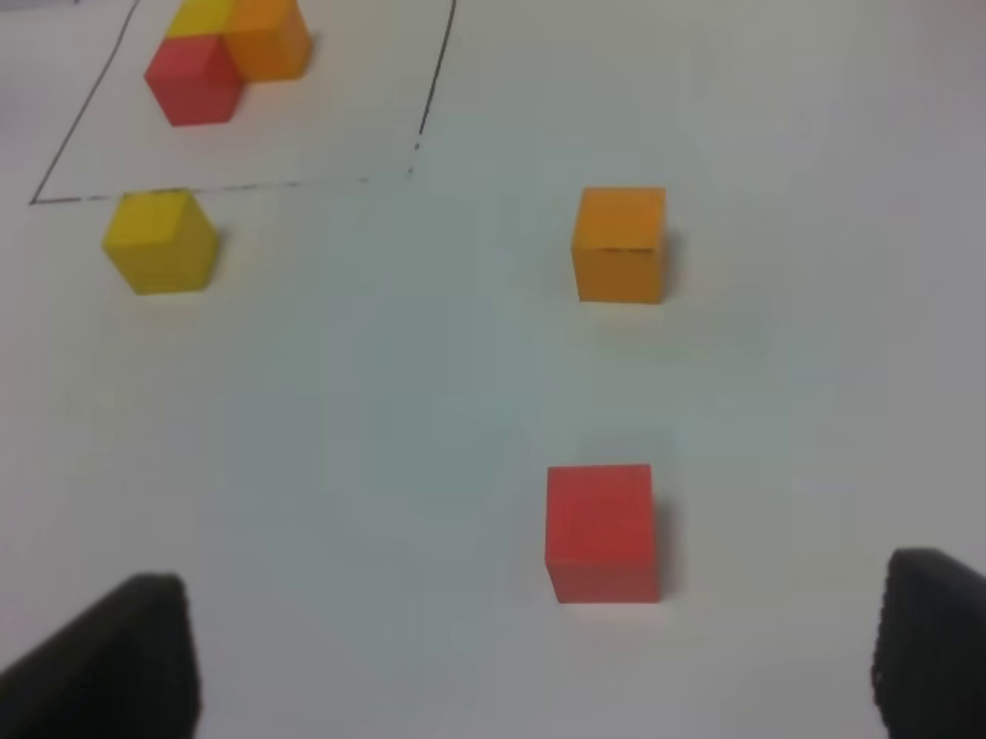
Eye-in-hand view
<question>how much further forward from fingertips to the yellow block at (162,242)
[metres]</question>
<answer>In the pointing direction, the distance still to close between the jaws and the yellow block at (162,242) is 0.379 metres.</answer>
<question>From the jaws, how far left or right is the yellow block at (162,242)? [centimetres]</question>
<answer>The left/right gap between the gripper fingers and the yellow block at (162,242) measures 17.4 centimetres to the left.</answer>
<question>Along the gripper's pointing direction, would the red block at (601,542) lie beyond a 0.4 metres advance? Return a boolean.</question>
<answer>false</answer>
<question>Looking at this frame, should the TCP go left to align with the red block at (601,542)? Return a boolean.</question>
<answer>false</answer>
